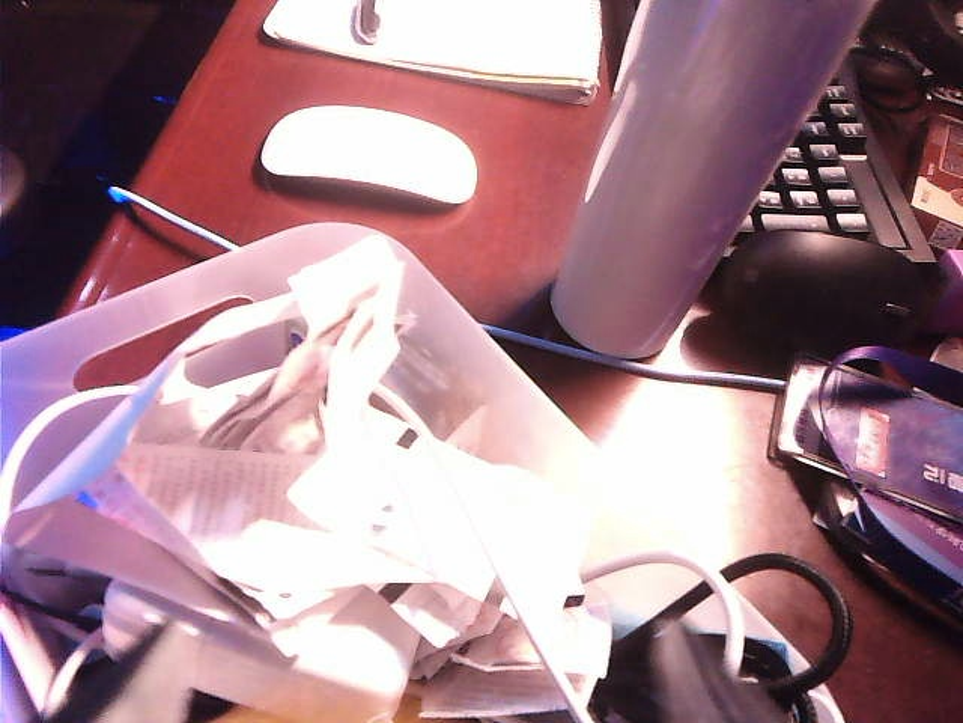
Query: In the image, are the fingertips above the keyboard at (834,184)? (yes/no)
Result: No.
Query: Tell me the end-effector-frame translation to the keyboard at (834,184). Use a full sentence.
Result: Go 19.0 cm to the right, 3.3 cm down and 31.1 cm forward.
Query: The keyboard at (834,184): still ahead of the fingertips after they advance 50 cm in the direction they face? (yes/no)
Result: no
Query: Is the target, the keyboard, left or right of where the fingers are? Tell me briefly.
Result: I'd say right.
